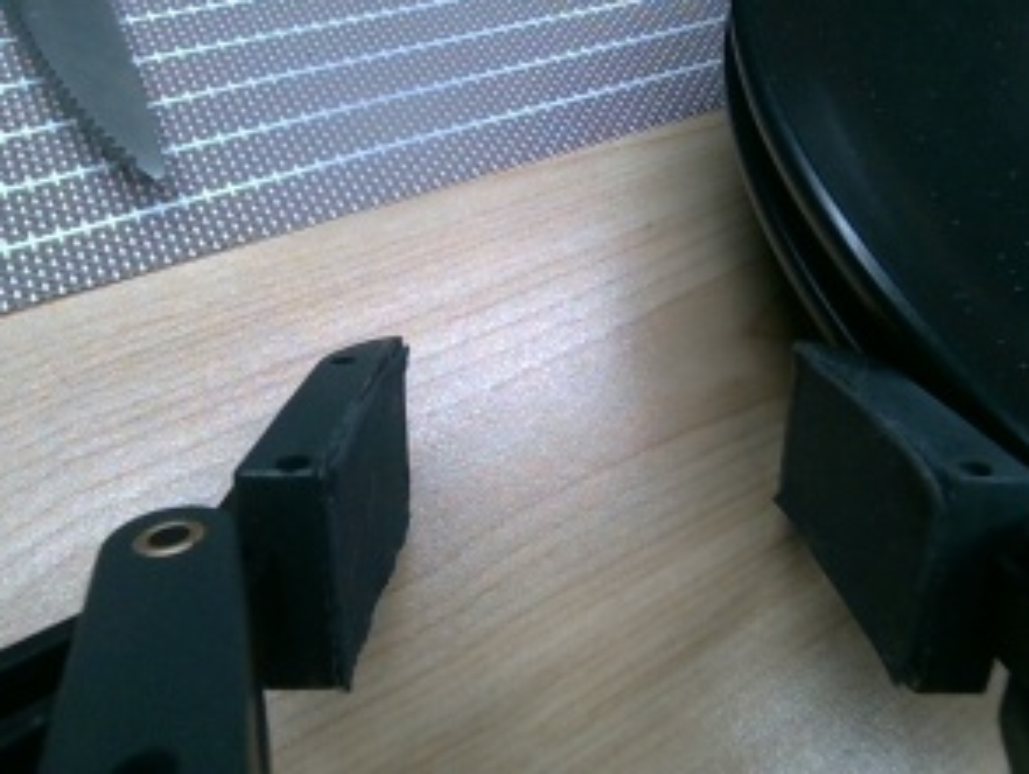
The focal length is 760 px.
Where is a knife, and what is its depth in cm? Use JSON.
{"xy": [68, 36], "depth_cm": 13.8}
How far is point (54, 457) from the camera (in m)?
0.104
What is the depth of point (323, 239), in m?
0.129
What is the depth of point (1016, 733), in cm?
6.3
